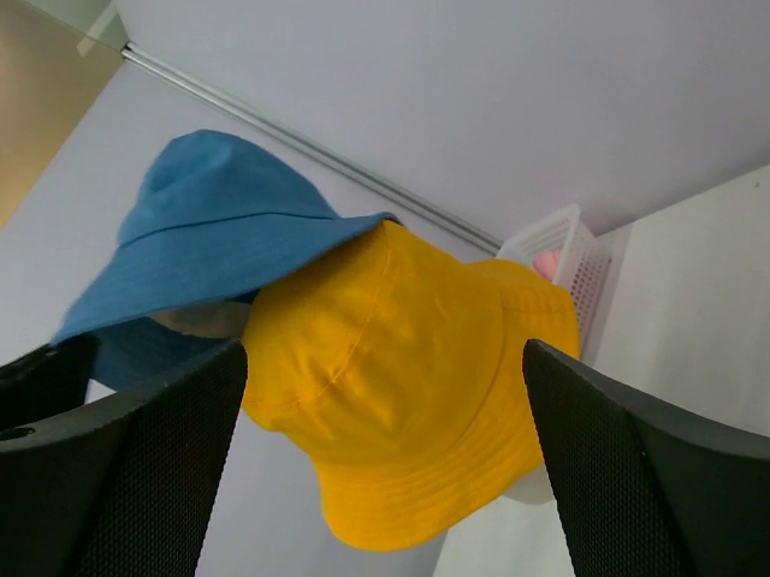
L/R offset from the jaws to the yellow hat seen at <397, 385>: Right 5 mm
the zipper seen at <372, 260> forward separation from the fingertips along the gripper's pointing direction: No zipper in this image
